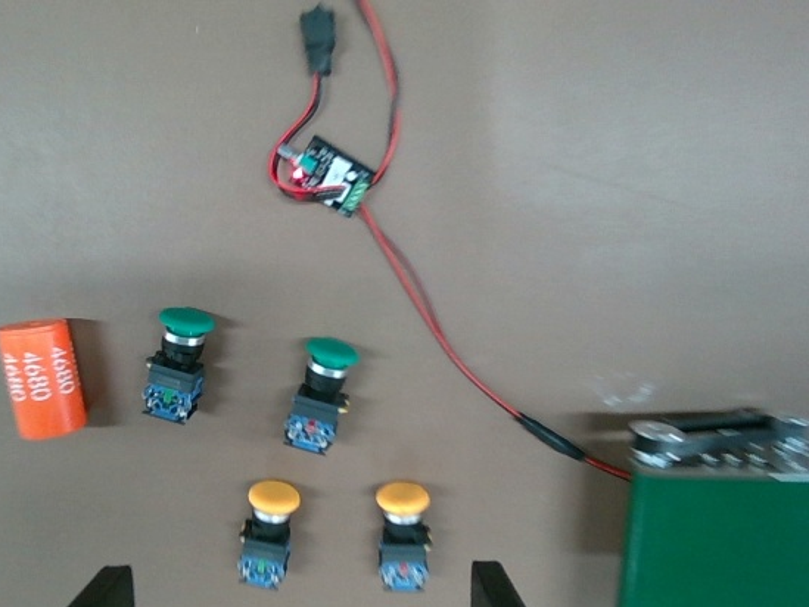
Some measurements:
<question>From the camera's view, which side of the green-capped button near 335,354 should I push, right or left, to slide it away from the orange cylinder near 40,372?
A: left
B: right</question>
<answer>A</answer>
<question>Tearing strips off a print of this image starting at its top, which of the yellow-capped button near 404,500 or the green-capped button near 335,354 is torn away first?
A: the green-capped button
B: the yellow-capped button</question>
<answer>A</answer>
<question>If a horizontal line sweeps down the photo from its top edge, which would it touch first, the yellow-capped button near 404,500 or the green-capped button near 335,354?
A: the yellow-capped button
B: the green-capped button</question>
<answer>B</answer>
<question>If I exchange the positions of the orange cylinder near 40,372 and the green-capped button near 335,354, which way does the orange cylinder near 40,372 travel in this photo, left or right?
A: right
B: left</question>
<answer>A</answer>
